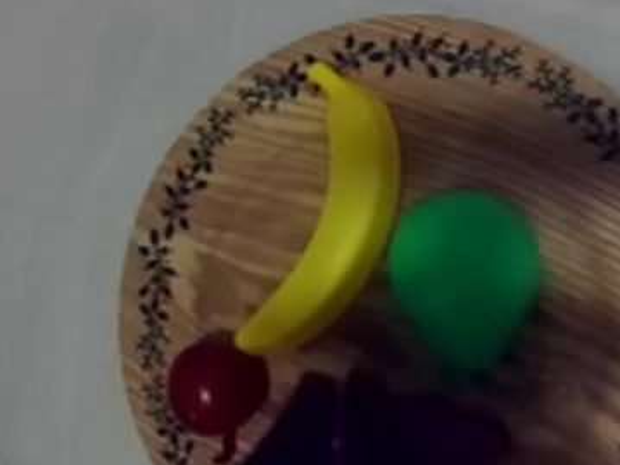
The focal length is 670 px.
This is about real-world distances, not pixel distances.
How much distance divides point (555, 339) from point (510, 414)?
4.1cm

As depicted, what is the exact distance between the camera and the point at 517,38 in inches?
11.97

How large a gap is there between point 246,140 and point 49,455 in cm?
23.7

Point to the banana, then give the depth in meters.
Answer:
(344, 223), 0.302 meters

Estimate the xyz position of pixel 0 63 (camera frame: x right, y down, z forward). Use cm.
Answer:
(-22.4, -12.3, 43.8)

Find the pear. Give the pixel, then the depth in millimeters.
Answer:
(465, 272), 257 millimeters

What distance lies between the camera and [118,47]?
0.401 meters

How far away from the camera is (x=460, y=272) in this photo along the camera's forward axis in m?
0.258

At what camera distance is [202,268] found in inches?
14.04

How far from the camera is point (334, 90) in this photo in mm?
325

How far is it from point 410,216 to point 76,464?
26.6cm

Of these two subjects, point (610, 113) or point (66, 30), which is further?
point (66, 30)

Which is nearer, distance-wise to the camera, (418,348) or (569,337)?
(569,337)

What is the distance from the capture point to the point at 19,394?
1.333ft

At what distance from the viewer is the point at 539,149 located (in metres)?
0.301

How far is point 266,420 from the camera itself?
1.088 ft

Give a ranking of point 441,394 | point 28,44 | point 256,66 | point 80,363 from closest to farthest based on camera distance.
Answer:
point 441,394, point 256,66, point 80,363, point 28,44

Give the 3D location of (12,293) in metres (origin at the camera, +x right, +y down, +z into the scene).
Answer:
(-0.198, 0.038, 0.414)
